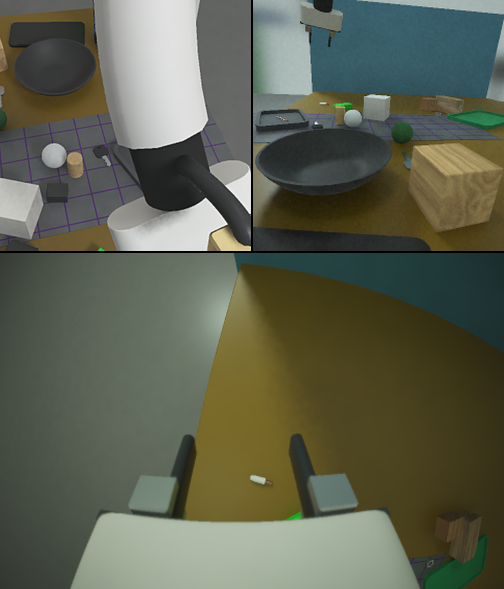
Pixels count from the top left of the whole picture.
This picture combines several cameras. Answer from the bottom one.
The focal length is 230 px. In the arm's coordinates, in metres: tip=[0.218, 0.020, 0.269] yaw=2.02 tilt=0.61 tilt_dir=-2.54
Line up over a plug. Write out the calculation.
Plug: at (260, 480)
Going straight down, the gripper lands at: (257, 437)
Gap right in the picture ≈ 0.005 m
Gap up in the picture ≈ -0.063 m
Picture right, in the arm's axes = (cos(yaw), sin(yaw)) = (cos(2.02), sin(2.02)) = (-0.434, 0.901)
Picture up, in the arm's axes = (-sin(yaw), cos(yaw)) = (-0.901, -0.434)
Move = gap right × picture right + gap up × picture up = 0.005 × (-0.434, 0.901) + (-0.063) × (-0.901, -0.434) = (0.055, 0.032) m
New position = tip + move = (0.218, 0.020) + (0.055, 0.032) = (0.273, 0.052) m
Distance to move = √(0.055² + 0.032²) = 0.064 m
Lined up before moving (within 0.02 m)? 0.064 ≥ 0.02, so no
